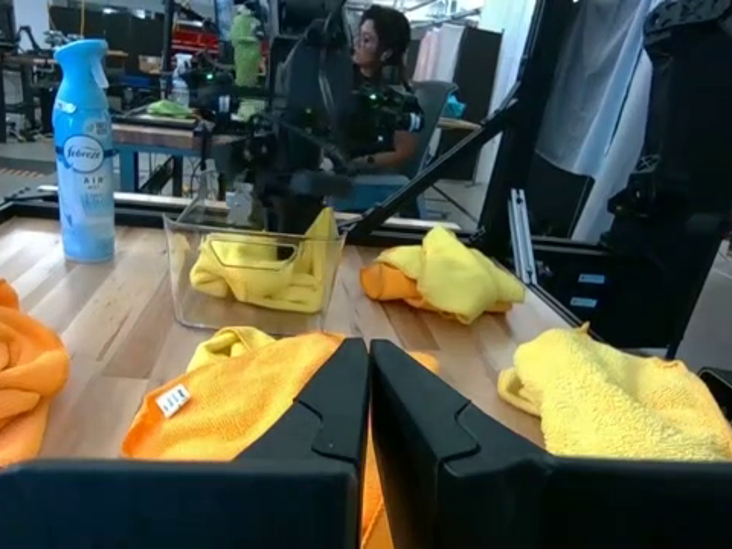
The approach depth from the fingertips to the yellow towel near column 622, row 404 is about 6.9 inches.
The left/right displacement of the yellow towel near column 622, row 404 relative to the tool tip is 7.1 inches right.
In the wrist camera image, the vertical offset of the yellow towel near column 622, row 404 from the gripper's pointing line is 5.1 inches down.
